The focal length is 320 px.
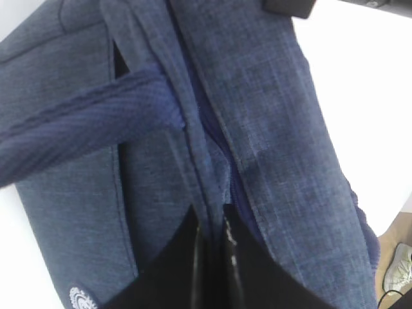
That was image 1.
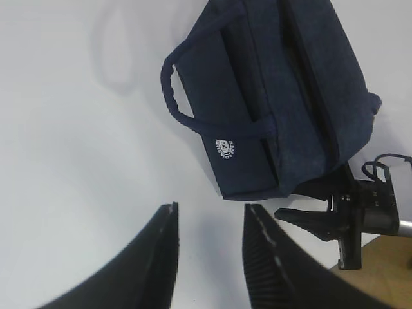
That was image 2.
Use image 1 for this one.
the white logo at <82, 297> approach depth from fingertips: 1.8 centimeters
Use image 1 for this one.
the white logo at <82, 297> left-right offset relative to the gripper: left 6.3 centimeters
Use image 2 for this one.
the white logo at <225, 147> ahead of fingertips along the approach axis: 22.2 centimeters
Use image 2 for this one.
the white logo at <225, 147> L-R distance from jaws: right 1.7 centimeters
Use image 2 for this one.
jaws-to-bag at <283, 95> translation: right 6.6 centimeters, up 1.3 centimeters, forward 18.5 centimeters
